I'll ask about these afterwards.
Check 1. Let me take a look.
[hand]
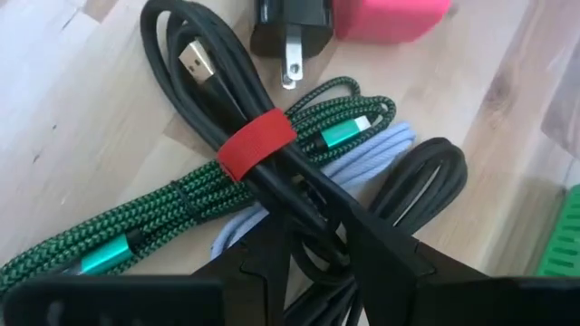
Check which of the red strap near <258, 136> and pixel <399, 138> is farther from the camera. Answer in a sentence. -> Pixel <399, 138> sits farther back.
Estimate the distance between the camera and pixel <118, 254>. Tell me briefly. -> 101 millimeters from the camera.
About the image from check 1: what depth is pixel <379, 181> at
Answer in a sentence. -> It's roughly 135 millimeters from the lens.
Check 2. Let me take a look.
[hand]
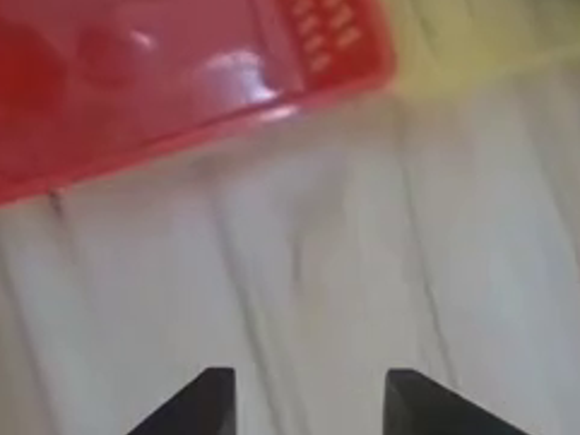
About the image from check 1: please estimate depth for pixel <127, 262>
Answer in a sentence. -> Pixel <127, 262> sits about 105 millimeters away.
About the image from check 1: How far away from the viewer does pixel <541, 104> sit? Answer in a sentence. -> That's 168 millimeters.
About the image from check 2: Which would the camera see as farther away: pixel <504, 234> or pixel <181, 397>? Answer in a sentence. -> That would be pixel <504, 234>.
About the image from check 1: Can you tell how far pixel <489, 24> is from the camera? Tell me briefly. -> Close to 159 millimeters.
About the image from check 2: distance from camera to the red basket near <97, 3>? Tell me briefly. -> Roughly 287 millimeters from the viewpoint.
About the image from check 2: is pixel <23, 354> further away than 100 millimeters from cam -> Yep
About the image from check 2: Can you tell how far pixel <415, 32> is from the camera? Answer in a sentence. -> It's about 308 millimeters away.
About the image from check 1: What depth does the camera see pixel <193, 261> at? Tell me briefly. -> About 116 millimeters from the camera.
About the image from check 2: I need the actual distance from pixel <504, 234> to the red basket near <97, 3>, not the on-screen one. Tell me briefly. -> roughly 176 millimeters
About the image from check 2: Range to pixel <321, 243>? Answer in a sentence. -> The camera is 295 millimeters from pixel <321, 243>.
